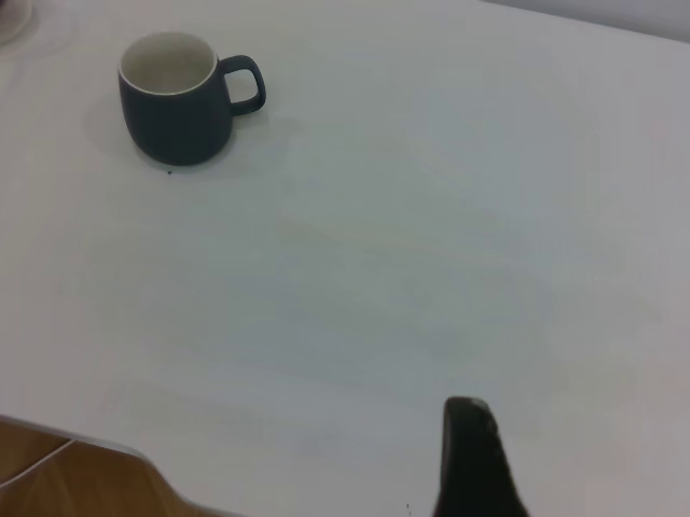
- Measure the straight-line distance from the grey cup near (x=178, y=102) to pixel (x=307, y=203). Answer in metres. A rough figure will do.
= 0.14
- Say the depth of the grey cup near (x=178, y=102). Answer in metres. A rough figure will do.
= 0.53
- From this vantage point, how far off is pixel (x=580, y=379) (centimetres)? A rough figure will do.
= 50
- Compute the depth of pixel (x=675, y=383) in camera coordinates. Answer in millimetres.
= 504
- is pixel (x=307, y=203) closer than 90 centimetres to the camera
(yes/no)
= yes
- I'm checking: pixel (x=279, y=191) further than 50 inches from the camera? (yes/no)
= no
